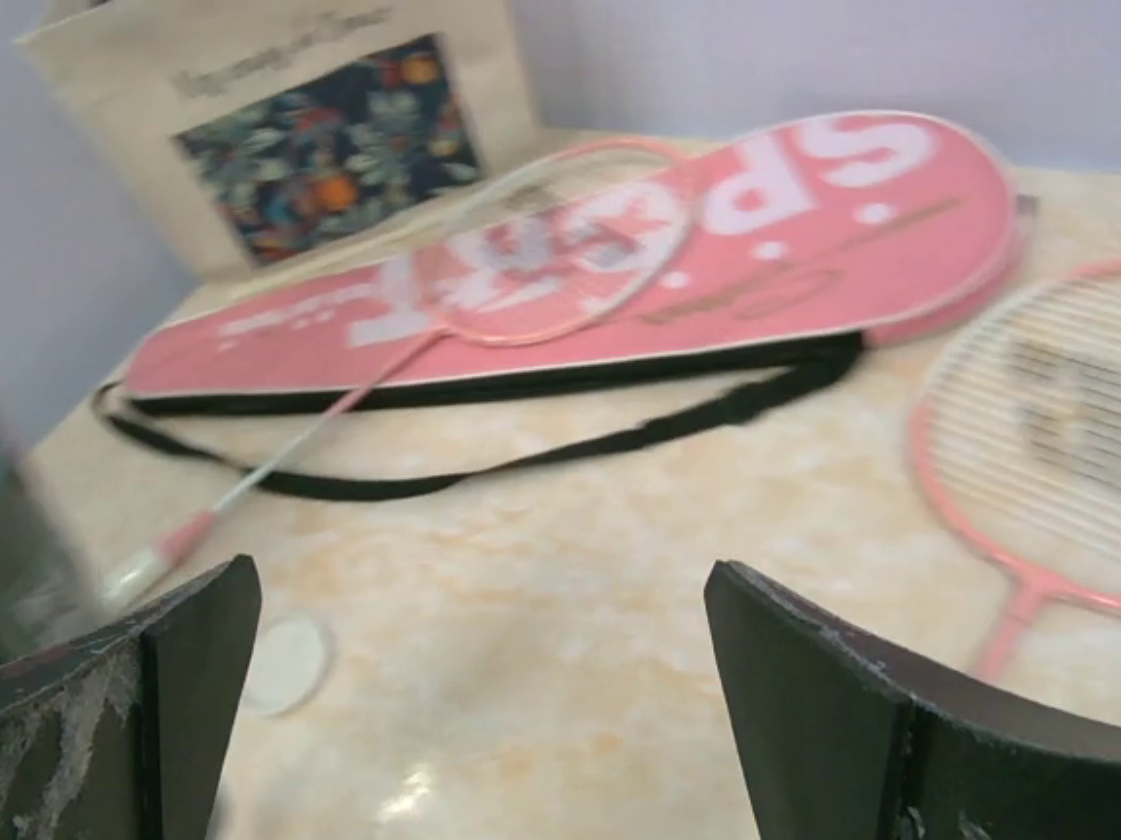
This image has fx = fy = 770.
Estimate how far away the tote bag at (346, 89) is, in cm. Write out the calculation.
Physical span ≈ 34.4 cm
Edges: (107, 155), (515, 44)
Span in pixels = √((515 − 107)² + (155 − 44)²) = 423 px
Depth = focal length × physical span ÷ span in pixels = 770 × 34.4 ÷ 423 = 62.6 cm
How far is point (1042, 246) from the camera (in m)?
0.486
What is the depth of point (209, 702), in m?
0.122
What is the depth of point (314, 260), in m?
0.708
